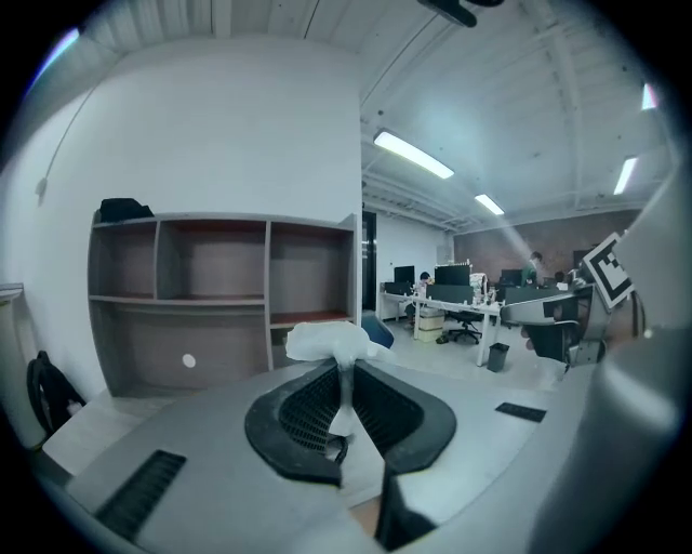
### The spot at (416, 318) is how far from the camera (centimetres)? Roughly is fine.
Approximately 274 cm.

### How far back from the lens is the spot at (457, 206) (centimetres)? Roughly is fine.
I'd say 327 cm.

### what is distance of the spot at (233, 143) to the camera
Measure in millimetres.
Estimated at 429 mm.

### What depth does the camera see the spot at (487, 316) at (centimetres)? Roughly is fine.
Looks like 157 cm.

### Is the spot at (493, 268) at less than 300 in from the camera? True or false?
true

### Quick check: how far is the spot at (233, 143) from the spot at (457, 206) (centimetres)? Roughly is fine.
~441 cm

